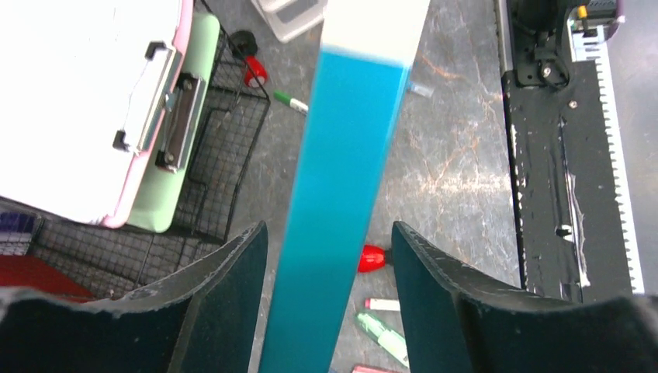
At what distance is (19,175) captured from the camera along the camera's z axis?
0.890 ft

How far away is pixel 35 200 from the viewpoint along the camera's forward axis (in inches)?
10.42

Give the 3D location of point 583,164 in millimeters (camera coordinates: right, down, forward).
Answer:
(312, -29, 416)

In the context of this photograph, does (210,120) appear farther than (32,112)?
Yes

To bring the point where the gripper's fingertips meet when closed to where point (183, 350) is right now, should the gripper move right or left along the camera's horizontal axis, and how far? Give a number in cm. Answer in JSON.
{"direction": "left", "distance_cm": 2.4}

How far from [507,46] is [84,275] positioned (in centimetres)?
68.7

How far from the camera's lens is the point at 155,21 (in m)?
0.282

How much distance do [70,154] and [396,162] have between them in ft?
1.149

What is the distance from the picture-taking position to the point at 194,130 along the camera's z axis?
0.325 metres

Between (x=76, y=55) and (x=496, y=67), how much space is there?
481 millimetres

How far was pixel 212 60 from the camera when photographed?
0.325 metres

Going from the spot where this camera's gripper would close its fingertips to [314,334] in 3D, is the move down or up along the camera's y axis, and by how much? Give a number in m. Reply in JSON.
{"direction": "down", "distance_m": 0.033}

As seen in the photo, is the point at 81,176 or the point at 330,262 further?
the point at 81,176

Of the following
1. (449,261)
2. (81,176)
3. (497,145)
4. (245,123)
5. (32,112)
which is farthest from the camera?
(245,123)

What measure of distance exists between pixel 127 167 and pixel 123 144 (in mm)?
18

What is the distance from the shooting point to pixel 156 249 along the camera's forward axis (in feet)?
1.568

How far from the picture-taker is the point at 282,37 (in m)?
0.507

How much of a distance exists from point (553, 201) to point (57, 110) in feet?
1.744

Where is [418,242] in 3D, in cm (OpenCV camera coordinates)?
(2.9, 1.9, 11.4)

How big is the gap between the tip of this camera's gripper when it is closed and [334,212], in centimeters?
4.3

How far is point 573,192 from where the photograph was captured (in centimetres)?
41.2

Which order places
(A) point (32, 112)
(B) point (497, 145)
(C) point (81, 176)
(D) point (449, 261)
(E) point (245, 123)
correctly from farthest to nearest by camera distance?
1. (E) point (245, 123)
2. (B) point (497, 145)
3. (A) point (32, 112)
4. (C) point (81, 176)
5. (D) point (449, 261)

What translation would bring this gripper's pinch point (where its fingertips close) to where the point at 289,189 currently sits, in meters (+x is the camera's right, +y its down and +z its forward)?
(-0.061, -0.015, 0.318)

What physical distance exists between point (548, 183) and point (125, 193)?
1.515ft

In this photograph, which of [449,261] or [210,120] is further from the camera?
[210,120]

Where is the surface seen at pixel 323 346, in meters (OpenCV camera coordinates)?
(-0.004, 0.056, 0.119)

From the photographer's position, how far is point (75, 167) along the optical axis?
0.873ft
